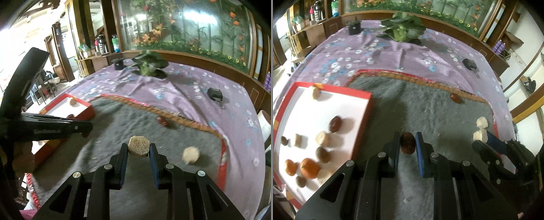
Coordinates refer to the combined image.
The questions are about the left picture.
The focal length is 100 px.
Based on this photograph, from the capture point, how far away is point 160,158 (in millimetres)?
84

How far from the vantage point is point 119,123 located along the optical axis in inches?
9.38

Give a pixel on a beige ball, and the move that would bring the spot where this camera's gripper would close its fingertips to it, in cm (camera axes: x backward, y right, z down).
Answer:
[190,155], offset (-1.6, 8.6, 1.9)

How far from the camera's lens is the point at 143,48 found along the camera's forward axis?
118.5cm

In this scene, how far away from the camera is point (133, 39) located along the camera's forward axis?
3.840 ft

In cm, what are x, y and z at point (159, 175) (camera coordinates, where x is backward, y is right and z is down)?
(-6.5, 1.6, 3.9)

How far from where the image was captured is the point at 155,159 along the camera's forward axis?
0.082m

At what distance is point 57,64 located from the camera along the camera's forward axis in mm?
2771

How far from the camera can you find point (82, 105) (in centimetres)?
30.6

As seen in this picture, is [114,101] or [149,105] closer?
[149,105]

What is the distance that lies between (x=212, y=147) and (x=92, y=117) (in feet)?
0.939

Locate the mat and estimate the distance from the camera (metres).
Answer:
(110, 121), 0.244 metres

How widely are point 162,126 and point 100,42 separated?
2.020 meters

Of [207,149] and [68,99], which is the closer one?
[207,149]

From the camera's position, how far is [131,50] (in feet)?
4.147

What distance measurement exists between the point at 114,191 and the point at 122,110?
190 millimetres

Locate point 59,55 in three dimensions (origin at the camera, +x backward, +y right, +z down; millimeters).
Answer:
(-2279, -2597, -2206)

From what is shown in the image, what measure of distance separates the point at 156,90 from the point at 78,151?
0.273 meters
